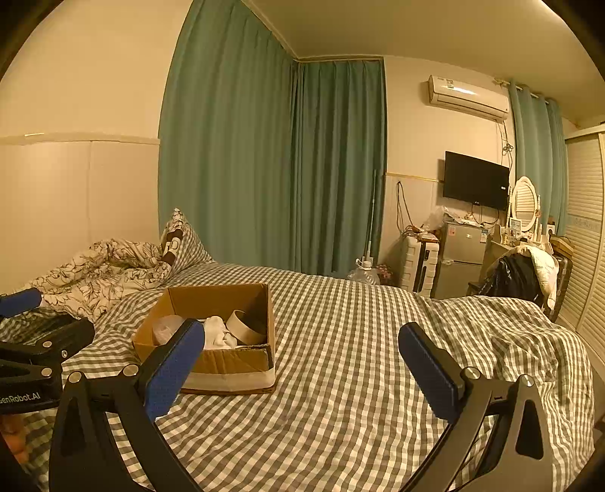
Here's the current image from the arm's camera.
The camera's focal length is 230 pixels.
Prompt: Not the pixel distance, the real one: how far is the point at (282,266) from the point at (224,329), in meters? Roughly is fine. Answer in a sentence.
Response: The straight-line distance between the point at (282,266) and the point at (224,329) is 1.99 m.

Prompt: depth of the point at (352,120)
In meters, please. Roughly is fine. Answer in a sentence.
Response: The range from the camera to the point at (352,120) is 2.05 m.

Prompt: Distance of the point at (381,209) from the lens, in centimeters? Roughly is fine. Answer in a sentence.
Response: The point at (381,209) has a depth from the camera of 215 cm.

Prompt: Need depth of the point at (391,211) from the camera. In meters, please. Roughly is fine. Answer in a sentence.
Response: The estimated depth of the point at (391,211) from the camera is 2.11 m.

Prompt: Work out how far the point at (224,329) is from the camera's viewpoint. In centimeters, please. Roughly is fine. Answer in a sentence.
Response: From the viewpoint of this photo, the point at (224,329) is 39 cm away.

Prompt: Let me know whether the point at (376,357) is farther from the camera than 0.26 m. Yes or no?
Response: Yes

